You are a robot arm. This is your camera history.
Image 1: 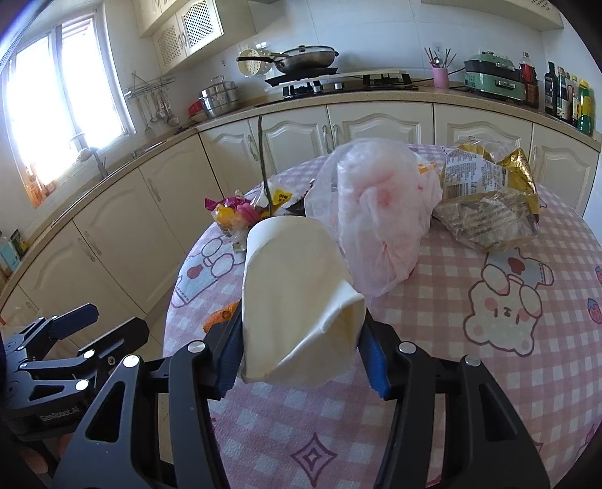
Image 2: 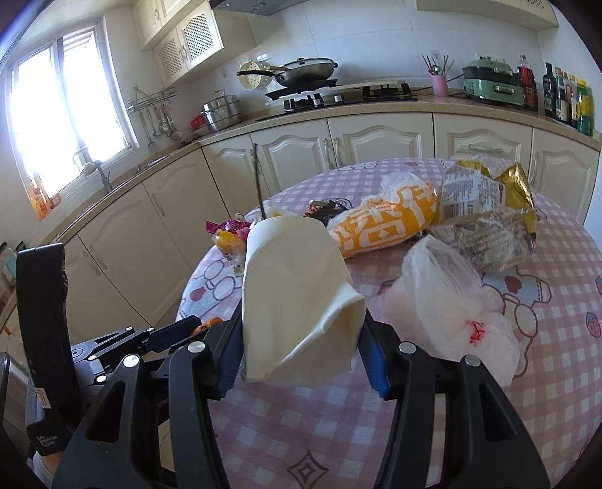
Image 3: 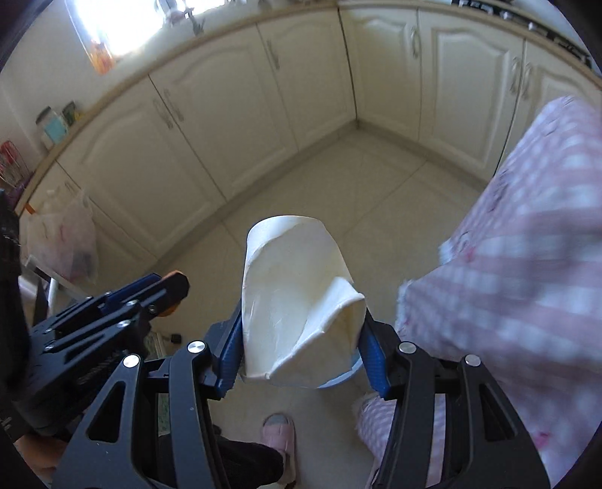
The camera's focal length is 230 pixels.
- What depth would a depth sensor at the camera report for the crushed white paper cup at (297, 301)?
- 10.0 cm, roughly.
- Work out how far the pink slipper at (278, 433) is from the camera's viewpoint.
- It's about 51.3 cm away.
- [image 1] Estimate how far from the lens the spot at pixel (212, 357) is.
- Its depth is about 7.2 cm.
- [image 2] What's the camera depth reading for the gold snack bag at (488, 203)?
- Approximately 17.0 cm.
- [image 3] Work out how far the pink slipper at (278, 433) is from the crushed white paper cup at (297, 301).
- ~67.3 cm
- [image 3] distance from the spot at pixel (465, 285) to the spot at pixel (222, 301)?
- My estimate is 85.7 cm.
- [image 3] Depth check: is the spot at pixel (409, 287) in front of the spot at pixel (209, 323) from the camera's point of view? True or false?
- true
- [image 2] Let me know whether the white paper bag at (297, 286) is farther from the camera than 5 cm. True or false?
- true
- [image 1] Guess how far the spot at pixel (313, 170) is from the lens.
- Estimated at 38.9 cm.
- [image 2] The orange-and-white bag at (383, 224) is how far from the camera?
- 20.4 cm or so.
